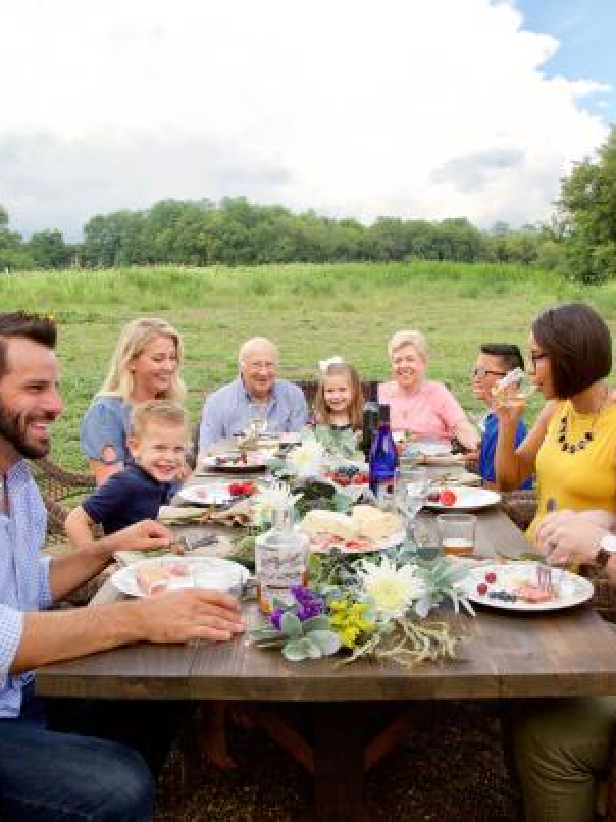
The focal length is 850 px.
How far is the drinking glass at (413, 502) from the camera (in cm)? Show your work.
Endpoints: (420, 469), (408, 536)
True size ≈ 20.2 cm
Size in pixels = √((420 − 408)² + (536 − 469)²) = 68 px
Distance = focal length × true size ÷ size in pixels = 850 × 20.2 ÷ 68 = 252.5 cm
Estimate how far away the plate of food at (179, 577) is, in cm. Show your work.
Endpoints: (111, 576), (250, 574)
True size ≈ 34.4 cm
Size in pixels = √((250 − 111)² + (576 − 574)²) = 139 px
Distance = focal length × true size ÷ size in pixels = 850 × 34.4 ÷ 139 = 210.4 cm
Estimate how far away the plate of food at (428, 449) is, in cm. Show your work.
Endpoints: (404, 448), (452, 447)
True size ≈ 24.0 cm
Size in pixels = √((452 − 404)² + (448 − 447)²) = 48 px
Distance = focal length × true size ÷ size in pixels = 850 × 24.0 ÷ 48 = 425.0 cm
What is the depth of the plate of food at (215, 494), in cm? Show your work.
Endpoints: (176, 495), (255, 492)
True size ≈ 29.4 cm
Size in pixels = √((255 − 176)² + (495 − 492)²) = 79 px
Distance = focal length × true size ÷ size in pixels = 850 × 29.4 ÷ 79 = 316.3 cm
